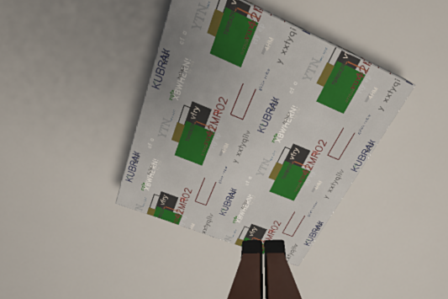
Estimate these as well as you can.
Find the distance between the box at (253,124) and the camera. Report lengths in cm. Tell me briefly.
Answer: Somewhere near 26.3 cm.
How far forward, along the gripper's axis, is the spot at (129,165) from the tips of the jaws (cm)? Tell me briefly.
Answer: The spot at (129,165) is 13.5 cm ahead.
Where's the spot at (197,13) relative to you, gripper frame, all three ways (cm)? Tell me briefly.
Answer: 4.2 cm left, 8.5 cm up and 13.2 cm forward to reach the spot at (197,13).
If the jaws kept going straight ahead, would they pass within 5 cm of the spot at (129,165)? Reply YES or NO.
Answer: NO
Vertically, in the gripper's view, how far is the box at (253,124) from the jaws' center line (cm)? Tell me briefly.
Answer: Go 1.2 cm up.
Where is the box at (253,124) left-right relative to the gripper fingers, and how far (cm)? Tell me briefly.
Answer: 0.6 cm left to line up with the box at (253,124).
